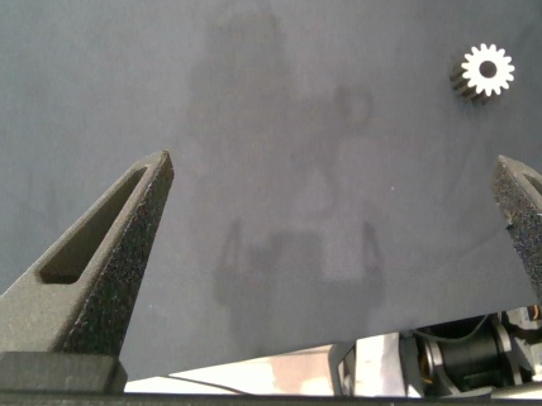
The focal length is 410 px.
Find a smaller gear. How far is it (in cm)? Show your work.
Location: (481, 76)
Endpoints: (462, 95), (504, 53)
Apparent size = sqrt((504 - 462)^2 + (95 - 53)^2) = 59 px
Physical size ≈ 4.6 cm
Distance from the camera = focal length * physical size / apparent size = 410 * 4.6 / 59 = 32.0 cm
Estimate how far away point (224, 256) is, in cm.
33.2
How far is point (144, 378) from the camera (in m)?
0.321
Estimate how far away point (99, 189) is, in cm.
33.2
